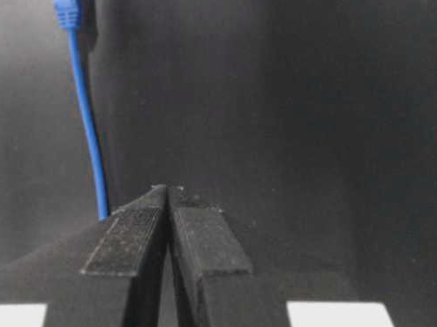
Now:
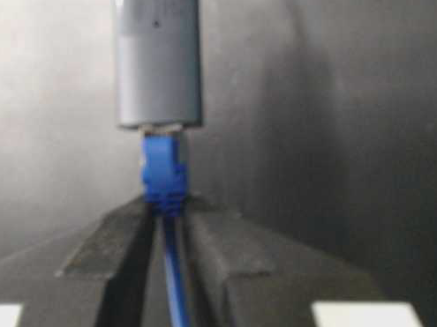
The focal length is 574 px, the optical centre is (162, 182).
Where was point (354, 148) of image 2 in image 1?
out of view
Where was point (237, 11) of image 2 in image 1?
out of view
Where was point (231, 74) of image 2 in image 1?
out of view
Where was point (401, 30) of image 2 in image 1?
out of view
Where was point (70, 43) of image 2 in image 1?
out of view
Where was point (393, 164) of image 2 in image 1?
out of view
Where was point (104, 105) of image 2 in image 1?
out of view
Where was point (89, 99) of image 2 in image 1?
out of view
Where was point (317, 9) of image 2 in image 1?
out of view
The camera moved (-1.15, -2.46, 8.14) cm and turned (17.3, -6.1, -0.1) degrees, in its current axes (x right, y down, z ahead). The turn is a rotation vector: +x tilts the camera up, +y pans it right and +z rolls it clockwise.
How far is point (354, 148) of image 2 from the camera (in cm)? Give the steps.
In image 1: out of view, so can't triangulate
Estimated depth: about 22.0 cm
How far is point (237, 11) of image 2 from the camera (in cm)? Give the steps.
In image 1: out of view, so can't triangulate
Estimated depth: about 24.8 cm
